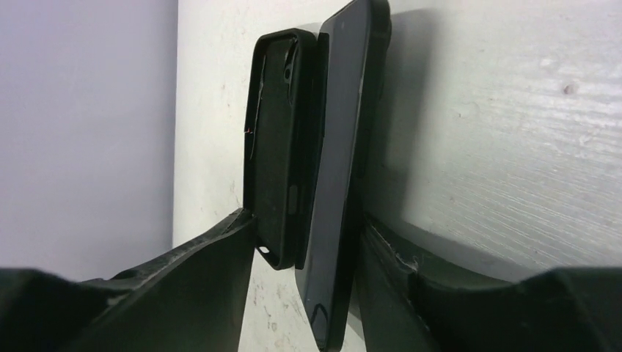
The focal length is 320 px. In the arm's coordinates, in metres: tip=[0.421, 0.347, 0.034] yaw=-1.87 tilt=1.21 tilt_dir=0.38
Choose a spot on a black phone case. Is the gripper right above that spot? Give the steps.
Black phone case: pixel (282, 126)
Going straight down, the gripper lands at: (316, 212)
Error right in the picture ≈ -0.062 m
Error up in the picture ≈ 0.047 m
Picture right, in the arm's axes = (cos(yaw), sin(yaw)) = (cos(-1.87), sin(-1.87)) = (-0.295, -0.956)
Picture up, in the arm's axes = (-sin(yaw), cos(yaw)) = (0.956, -0.295)
Move = error right · picture right + error up · picture up = -0.062 · (-0.295, -0.956) + 0.047 · (0.956, -0.295) = (0.063, 0.045) m
New position = tip + move = (0.421, 0.347) + (0.063, 0.045) = (0.484, 0.392) m
Distance to move = √(0.063² + 0.045²) = 0.077 m
Lined up (within 0.02 m)? 0.077 ≥ 0.02, so no
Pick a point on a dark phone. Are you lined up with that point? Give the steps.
Dark phone: pixel (355, 32)
Going straight down, the gripper lands at: (316, 212)
Error right in the picture ≈ 0.040 m
Error up in the picture ≈ 0.070 m
Picture right, in the arm's axes = (cos(yaw), sin(yaw)) = (cos(-1.87), sin(-1.87)) = (-0.295, -0.956)
Picture up, in the arm's axes = (-sin(yaw), cos(yaw)) = (0.956, -0.295)
Move = error right · picture right + error up · picture up = 0.040 · (-0.295, -0.956) + 0.070 · (0.956, -0.295) = (0.055, -0.059) m
New position = tip + move = (0.421, 0.347) + (0.055, -0.059) = (0.476, 0.288) m
Distance to move = √(0.055² + (-0.059)²) = 0.081 m
Lined up (within 0.02 m)? 0.081 ≥ 0.02, so no
